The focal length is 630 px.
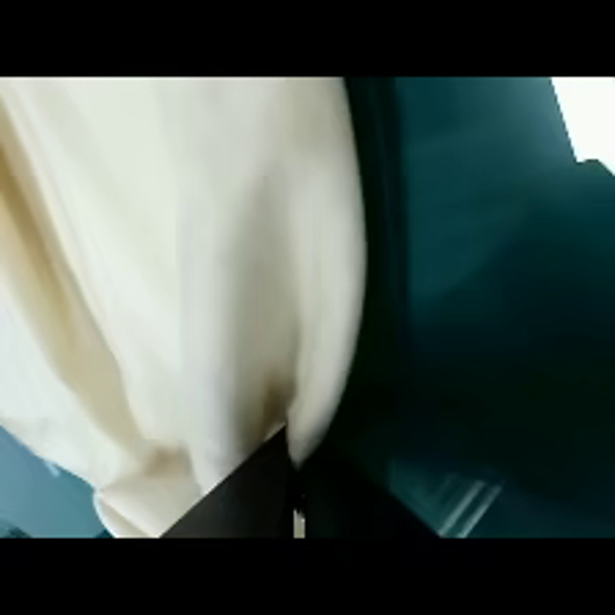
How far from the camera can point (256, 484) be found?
12.7 centimetres

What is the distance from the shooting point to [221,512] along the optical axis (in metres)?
0.12

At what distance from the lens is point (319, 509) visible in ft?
0.39

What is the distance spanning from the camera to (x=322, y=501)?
0.12 m
